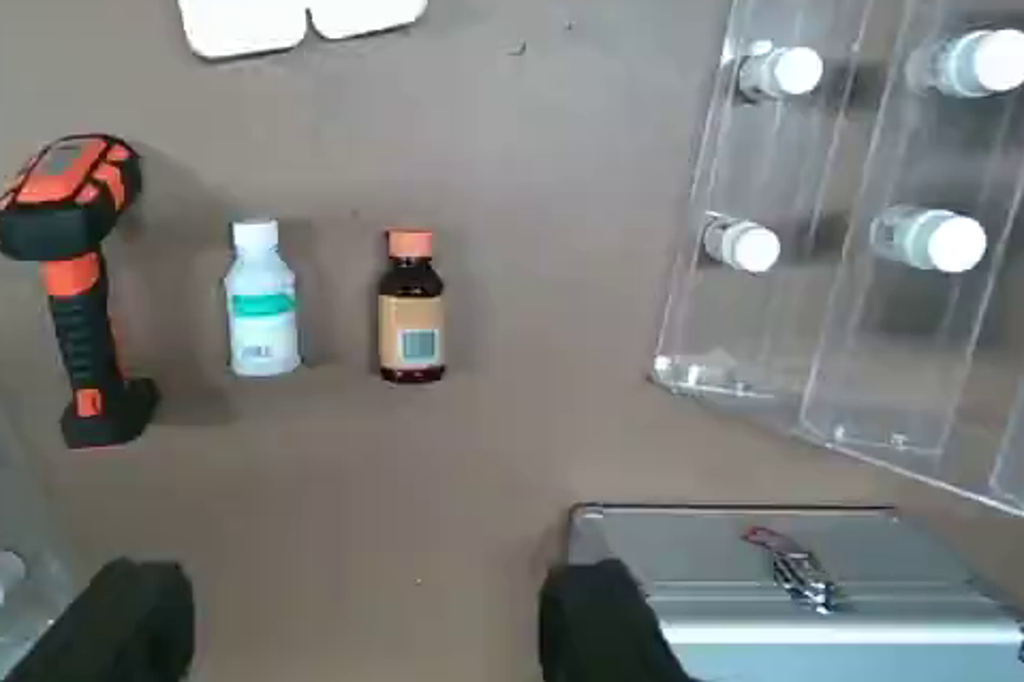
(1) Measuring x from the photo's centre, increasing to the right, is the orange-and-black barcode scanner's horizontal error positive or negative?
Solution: negative
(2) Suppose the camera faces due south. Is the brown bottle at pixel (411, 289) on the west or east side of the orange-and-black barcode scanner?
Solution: west
